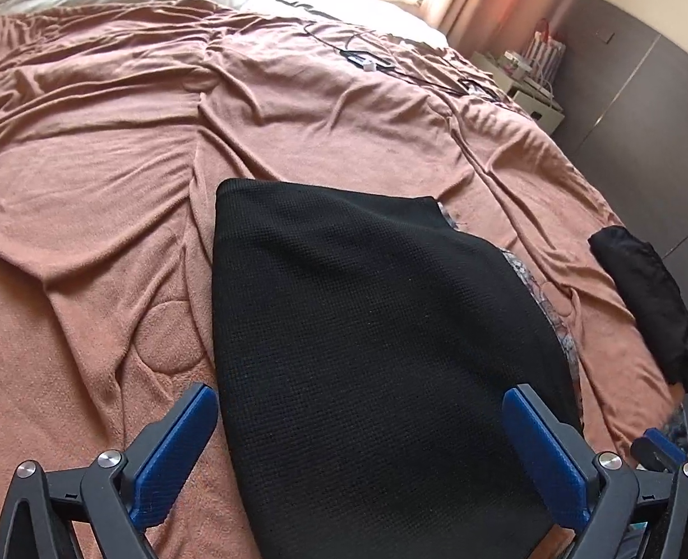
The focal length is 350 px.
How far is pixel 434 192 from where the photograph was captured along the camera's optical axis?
1.297ft

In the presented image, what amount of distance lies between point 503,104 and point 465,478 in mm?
836

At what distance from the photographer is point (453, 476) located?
6.80 inches

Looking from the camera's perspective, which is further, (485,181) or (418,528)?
(485,181)

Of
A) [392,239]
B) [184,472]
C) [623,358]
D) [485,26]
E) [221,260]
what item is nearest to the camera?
[184,472]

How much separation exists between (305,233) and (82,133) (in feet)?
1.009

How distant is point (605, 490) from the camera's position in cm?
5.0

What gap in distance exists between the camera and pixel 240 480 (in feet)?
0.500

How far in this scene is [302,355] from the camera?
20.3cm

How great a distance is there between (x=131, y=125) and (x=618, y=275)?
0.716 meters

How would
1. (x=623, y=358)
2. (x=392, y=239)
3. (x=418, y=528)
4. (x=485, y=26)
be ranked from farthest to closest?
1. (x=485, y=26)
2. (x=623, y=358)
3. (x=392, y=239)
4. (x=418, y=528)

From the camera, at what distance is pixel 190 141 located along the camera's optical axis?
13.00 inches

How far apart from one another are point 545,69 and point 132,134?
1.862 m

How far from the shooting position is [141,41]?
1.342ft

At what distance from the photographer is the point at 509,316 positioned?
0.244m

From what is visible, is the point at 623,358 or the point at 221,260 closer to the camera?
the point at 221,260

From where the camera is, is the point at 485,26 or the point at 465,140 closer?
the point at 465,140

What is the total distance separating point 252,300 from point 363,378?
84mm

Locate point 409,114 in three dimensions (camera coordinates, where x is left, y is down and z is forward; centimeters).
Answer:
(-9.9, -25.5, 48.2)

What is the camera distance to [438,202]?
0.374 meters

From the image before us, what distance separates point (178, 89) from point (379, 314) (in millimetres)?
400

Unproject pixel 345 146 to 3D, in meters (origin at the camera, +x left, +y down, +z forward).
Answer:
(-0.001, -0.163, 0.401)

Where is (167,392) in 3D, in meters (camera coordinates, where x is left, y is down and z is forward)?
(0.109, 0.069, 0.184)
